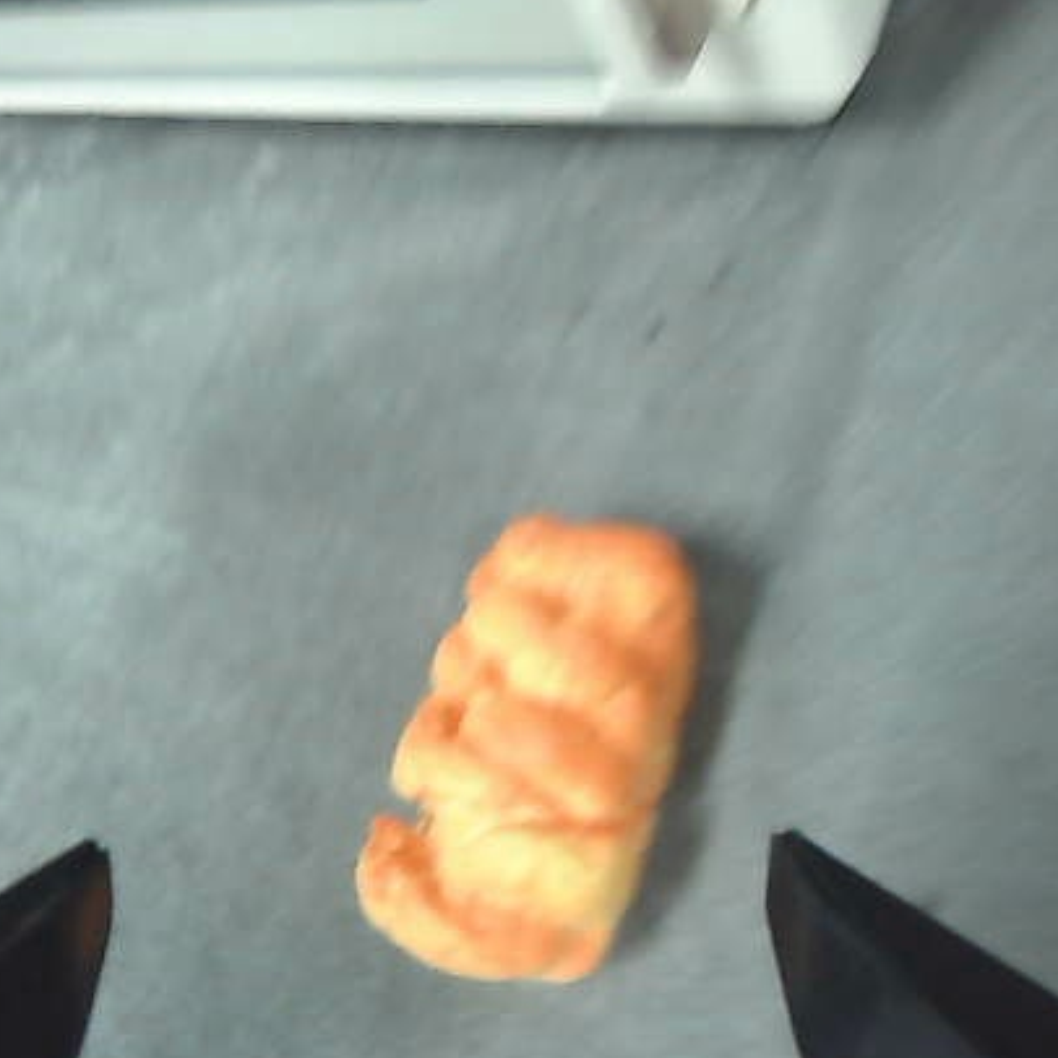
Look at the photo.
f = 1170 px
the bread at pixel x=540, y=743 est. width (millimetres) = 59
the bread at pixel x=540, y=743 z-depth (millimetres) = 252
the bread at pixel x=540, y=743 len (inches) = 4
